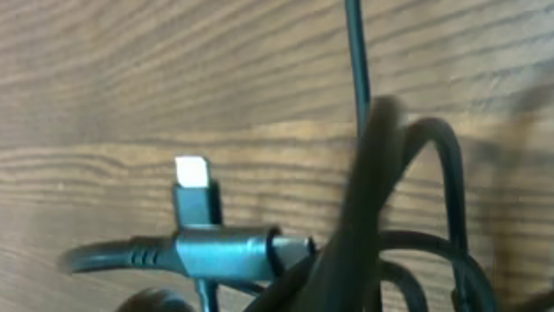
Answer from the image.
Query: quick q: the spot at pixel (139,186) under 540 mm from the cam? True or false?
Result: true
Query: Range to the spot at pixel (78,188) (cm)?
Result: 33.6 cm from the camera.
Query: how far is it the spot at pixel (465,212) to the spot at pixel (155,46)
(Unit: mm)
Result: 162 mm or so.
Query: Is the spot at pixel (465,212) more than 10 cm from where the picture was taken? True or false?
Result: true
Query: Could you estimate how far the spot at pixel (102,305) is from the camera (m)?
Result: 0.338 m or so.
